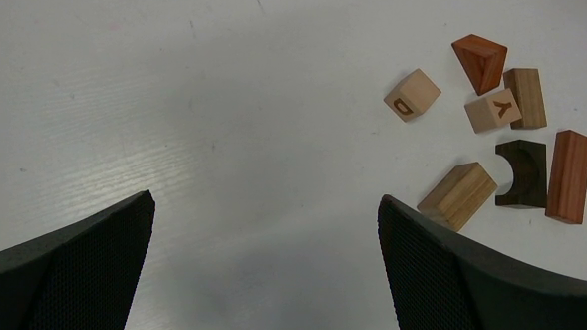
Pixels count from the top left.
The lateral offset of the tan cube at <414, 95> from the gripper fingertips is 4.7 inches right.
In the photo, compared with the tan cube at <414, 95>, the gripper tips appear lower.
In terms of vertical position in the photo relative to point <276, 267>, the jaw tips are further up.
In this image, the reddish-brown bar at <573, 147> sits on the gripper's right.
